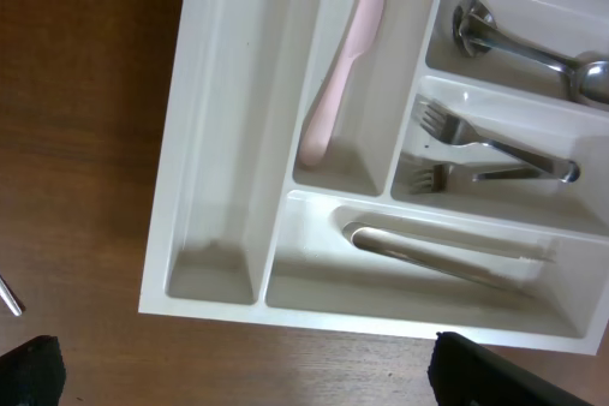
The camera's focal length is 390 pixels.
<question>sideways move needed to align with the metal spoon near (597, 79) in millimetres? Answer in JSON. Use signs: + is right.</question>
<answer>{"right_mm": 308}</answer>
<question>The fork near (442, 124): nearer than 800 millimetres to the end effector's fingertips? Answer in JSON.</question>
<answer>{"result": true}</answer>
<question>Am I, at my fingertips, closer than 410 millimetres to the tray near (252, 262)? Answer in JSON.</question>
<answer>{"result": true}</answer>
